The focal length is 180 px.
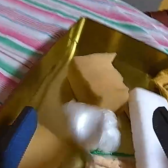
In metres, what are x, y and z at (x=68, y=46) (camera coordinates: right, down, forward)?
(-0.023, -0.054, 0.255)

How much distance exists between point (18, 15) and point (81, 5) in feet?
0.480

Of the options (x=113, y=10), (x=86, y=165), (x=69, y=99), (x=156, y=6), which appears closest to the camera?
(x=86, y=165)

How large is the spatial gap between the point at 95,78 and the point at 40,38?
0.432 ft

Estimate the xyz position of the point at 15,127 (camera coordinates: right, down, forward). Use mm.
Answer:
(-38, 25, 91)

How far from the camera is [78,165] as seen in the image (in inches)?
6.27

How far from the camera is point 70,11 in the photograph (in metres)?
0.342

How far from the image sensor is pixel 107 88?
0.182m

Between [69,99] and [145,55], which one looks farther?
[145,55]

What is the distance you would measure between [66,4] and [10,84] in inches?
9.34

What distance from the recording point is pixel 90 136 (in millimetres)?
142

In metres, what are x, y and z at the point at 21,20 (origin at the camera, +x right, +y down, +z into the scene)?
(-0.112, -0.108, 0.282)

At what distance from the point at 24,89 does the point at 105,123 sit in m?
0.081

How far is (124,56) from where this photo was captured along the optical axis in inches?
10.87

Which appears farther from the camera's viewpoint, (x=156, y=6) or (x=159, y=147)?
(x=156, y=6)

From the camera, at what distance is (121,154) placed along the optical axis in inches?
6.45

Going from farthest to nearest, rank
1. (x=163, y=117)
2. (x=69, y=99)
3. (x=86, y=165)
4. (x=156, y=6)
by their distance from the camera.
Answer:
(x=156, y=6)
(x=69, y=99)
(x=86, y=165)
(x=163, y=117)

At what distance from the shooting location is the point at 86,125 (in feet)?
0.469

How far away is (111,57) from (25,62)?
11.6cm

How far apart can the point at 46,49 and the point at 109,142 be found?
0.172 m

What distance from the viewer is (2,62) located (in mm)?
218

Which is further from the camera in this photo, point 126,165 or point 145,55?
point 145,55

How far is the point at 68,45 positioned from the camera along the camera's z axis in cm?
25.1
